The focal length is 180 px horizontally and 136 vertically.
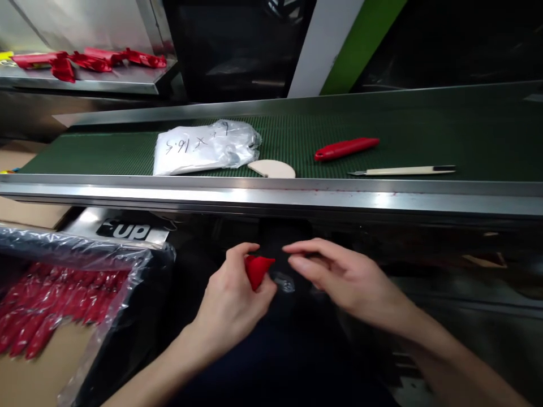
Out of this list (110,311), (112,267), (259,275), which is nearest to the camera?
(259,275)

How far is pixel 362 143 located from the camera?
1.244ft

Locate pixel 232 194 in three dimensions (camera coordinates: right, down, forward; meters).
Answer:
(-0.072, -0.022, 0.318)

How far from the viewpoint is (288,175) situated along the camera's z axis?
33.8 centimetres

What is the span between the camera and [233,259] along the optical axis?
0.20 metres

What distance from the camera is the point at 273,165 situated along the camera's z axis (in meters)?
0.35

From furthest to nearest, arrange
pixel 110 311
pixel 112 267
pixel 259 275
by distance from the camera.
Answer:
pixel 112 267
pixel 110 311
pixel 259 275

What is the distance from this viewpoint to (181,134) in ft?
1.24

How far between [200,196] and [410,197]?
33.4 cm

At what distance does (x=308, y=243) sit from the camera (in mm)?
215

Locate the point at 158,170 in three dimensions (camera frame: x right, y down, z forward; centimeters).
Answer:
(-22.9, -9.0, 32.9)

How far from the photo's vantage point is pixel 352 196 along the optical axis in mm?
322

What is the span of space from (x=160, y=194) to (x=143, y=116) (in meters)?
0.41

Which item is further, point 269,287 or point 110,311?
point 110,311

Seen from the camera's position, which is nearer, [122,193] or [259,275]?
[259,275]

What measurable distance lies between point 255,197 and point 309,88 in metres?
0.44

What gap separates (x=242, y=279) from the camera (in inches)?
7.40

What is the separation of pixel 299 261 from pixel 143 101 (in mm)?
688

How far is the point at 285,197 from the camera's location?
1.056ft

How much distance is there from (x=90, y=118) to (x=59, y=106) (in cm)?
15.8

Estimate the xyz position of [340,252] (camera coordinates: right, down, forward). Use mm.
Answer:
(66, 65, 198)

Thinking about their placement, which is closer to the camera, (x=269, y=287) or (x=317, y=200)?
(x=269, y=287)

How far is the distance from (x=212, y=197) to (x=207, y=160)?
0.11 metres
